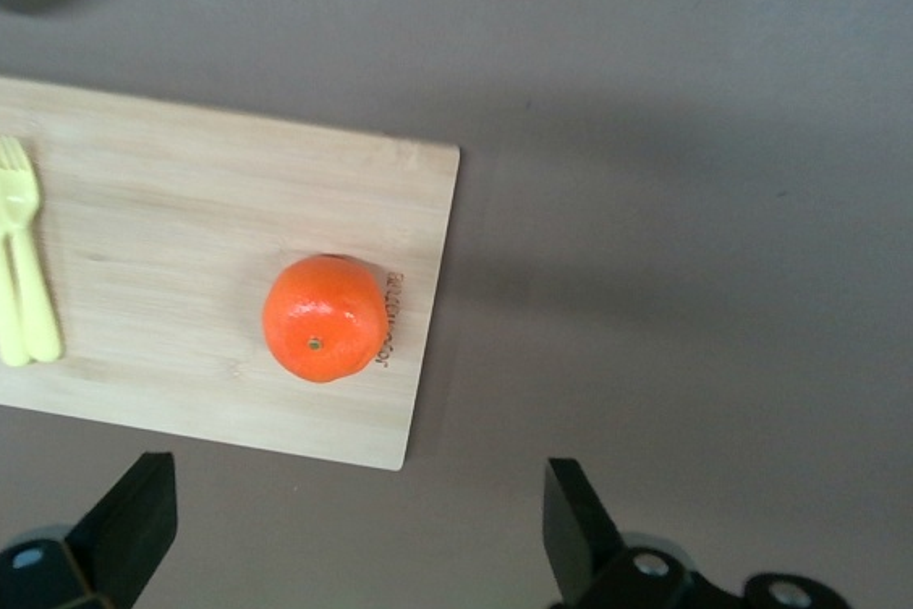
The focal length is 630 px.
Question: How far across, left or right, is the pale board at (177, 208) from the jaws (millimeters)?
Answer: left: 131

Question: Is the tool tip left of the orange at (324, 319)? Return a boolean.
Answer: False

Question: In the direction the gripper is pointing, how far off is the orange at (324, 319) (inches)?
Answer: 7.7

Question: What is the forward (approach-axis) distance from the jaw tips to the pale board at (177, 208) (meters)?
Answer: 0.240

